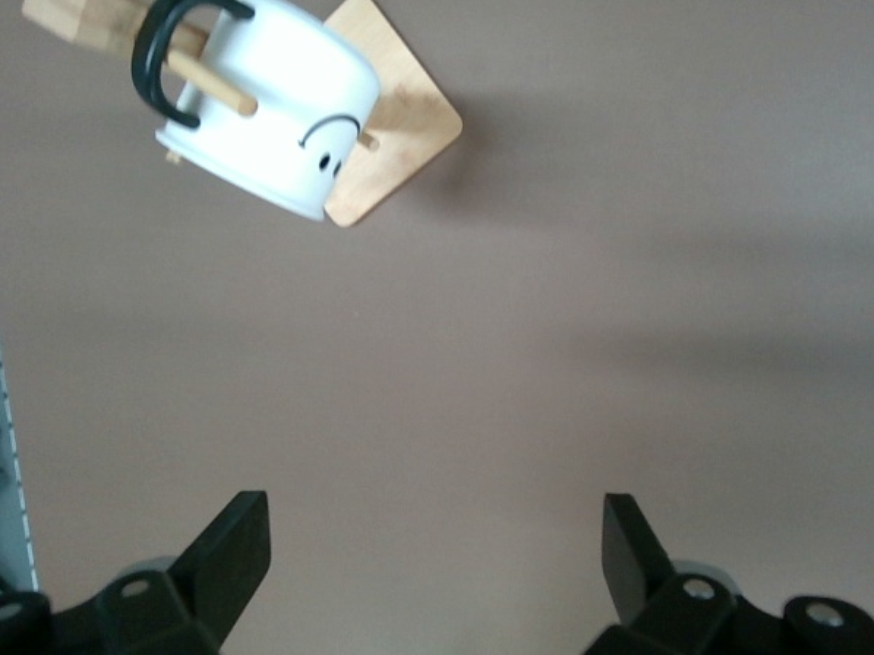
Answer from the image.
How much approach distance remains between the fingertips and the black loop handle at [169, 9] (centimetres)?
9.1 cm.
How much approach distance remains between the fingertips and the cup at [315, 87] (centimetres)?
12.8 cm.
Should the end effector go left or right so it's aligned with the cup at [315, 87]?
Left.
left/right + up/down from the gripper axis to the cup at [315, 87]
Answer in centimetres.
Left by 6.7 cm and up by 16.1 cm.
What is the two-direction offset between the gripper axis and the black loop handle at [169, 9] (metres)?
Left by 0.118 m and up by 0.182 m.
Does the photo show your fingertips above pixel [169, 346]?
No.
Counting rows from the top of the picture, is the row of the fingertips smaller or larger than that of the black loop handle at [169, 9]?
Larger.
